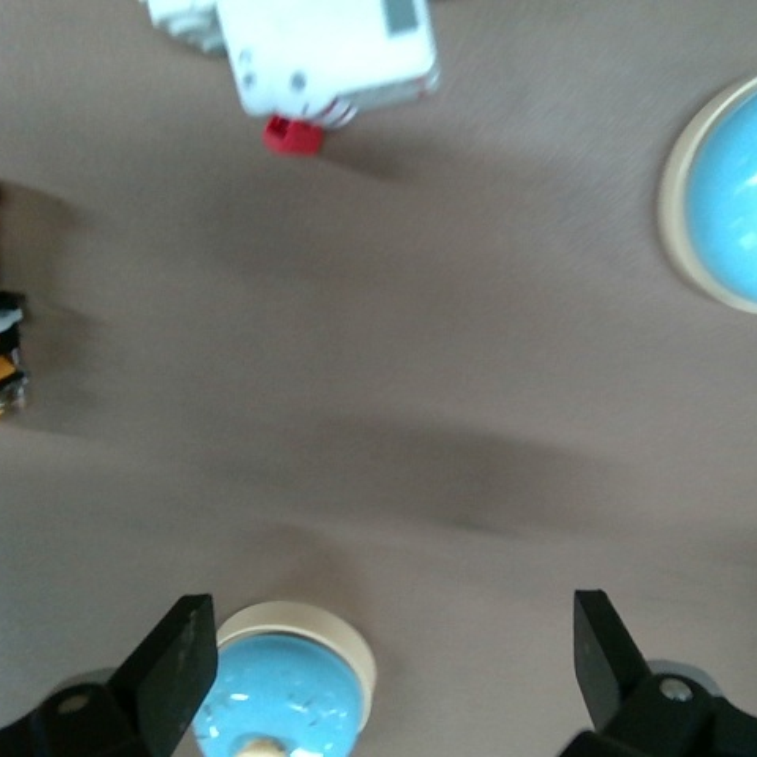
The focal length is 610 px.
What planar move lines the claw up with the blue bell near column 279, row 686, no forward motion? Round it. Answer in a sentence.
Move the gripper 4 centimetres left and 4 centimetres down.
how far forward must the claw go to be level with the blue bell near column 279, row 686
Round it. Tell me briefly.
The blue bell near column 279, row 686: 3 centimetres.
